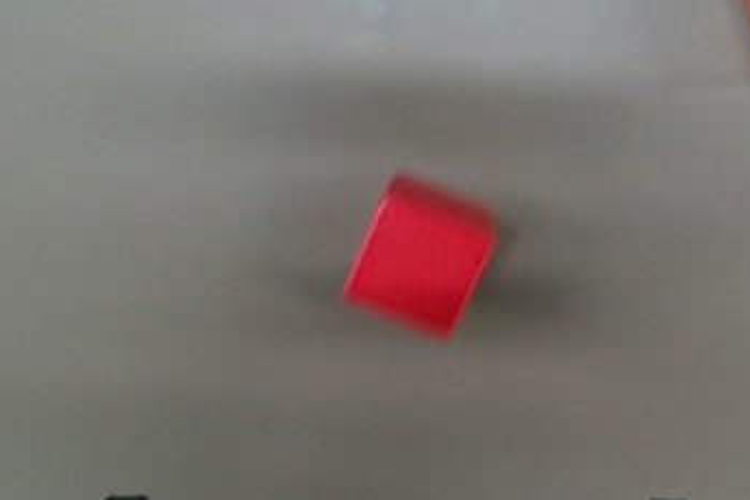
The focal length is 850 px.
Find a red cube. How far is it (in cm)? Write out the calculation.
Pixel: (431, 240)
Opposite edges: (369, 234), (477, 279)
Apparent size = √((477 − 369)² + (279 − 234)²) = 117 px
Real size ≈ 4.8 cm
Depth = focal length × real size / apparent size = 850 × 4.8 / 117 = 34.9 cm
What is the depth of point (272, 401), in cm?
40.7
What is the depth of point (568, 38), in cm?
35.9
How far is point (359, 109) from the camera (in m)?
0.37
